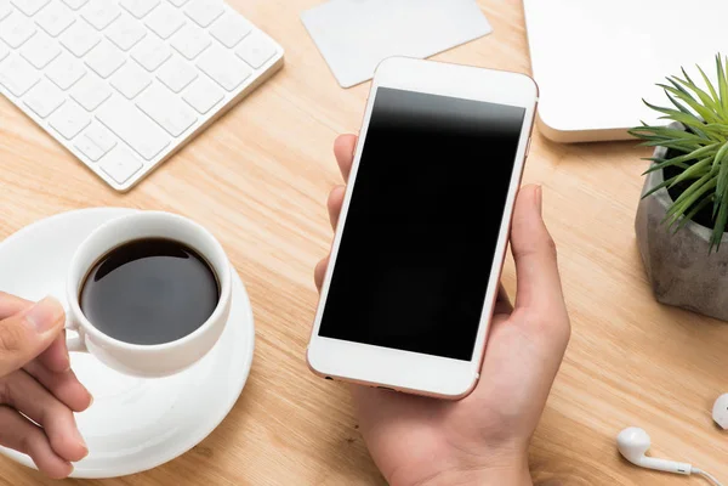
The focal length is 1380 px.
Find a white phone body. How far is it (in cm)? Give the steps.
Location: (409, 361)
Edges: (387, 388), (470, 67)
Span in the image = sqrt((470 - 387)**2 + (388 - 67)**2) = 332 px
True span ~ 14.0 cm
Distance from the camera = focal length * true span / span in the image = 1380 * 14.0 / 332 = 58.2 cm
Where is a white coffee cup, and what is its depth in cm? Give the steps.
Location: (137, 351)
Edges: (128, 373), (166, 213)
Span in the image = sqrt((166 - 128)**2 + (373 - 213)**2) = 164 px
True span ~ 6.8 cm
Distance from the camera = focal length * true span / span in the image = 1380 * 6.8 / 164 = 57.2 cm
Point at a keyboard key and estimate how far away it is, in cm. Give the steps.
Location: (132, 126)
Edges: (103, 103), (161, 150)
Span in the image = sqrt((161 - 103)**2 + (150 - 103)**2) = 75 px
True span ~ 3.6 cm
Distance from the camera = focal length * true span / span in the image = 1380 * 3.6 / 75 = 66.2 cm
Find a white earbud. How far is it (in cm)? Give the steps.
Location: (638, 450)
Edges: (616, 436), (688, 474)
Span in the image = sqrt((688 - 616)**2 + (474 - 436)**2) = 81 px
True span ~ 3.6 cm
Distance from the camera = focal length * true span / span in the image = 1380 * 3.6 / 81 = 61.3 cm
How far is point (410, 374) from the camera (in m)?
0.578
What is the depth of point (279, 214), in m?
0.666
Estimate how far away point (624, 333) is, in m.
0.639
